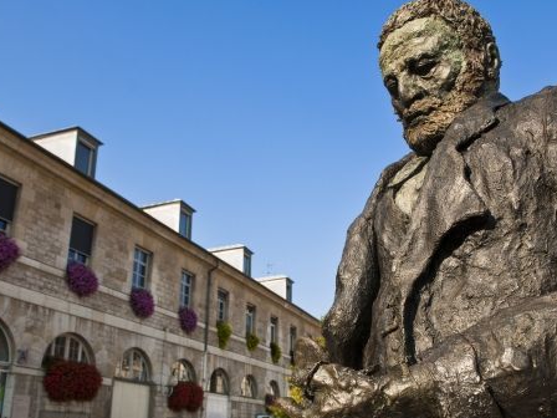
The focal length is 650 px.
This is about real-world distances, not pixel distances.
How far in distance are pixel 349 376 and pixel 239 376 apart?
29641 mm

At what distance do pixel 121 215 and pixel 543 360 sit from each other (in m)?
21.5

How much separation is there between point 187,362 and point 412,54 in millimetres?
24718

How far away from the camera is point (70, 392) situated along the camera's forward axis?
59.2 feet

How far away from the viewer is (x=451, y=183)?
5.97ft

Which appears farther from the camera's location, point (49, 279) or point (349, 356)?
point (49, 279)

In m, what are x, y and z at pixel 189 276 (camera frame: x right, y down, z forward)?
(-3.64, 2.79, 27.01)

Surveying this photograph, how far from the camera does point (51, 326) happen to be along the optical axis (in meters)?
18.2

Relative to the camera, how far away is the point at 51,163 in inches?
734

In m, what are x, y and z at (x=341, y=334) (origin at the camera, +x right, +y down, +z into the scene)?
(0.21, 0.42, 2.19)

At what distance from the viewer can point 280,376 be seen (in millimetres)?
35520

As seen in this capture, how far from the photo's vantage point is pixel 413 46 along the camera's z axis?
2.19 metres

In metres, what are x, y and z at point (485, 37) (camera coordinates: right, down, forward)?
(0.72, -0.59, 2.23)

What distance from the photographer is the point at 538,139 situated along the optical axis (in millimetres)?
1799

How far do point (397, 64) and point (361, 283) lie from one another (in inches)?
30.1

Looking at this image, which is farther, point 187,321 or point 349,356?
point 187,321

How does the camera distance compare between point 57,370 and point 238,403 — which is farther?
point 238,403

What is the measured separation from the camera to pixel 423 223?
185cm

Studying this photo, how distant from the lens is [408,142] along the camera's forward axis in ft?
7.47

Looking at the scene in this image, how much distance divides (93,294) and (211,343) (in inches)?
341

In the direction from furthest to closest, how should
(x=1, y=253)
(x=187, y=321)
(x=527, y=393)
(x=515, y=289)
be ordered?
(x=187, y=321) > (x=1, y=253) > (x=515, y=289) > (x=527, y=393)

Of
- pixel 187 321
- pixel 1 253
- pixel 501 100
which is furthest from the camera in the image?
pixel 187 321

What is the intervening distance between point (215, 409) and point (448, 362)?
2749 cm
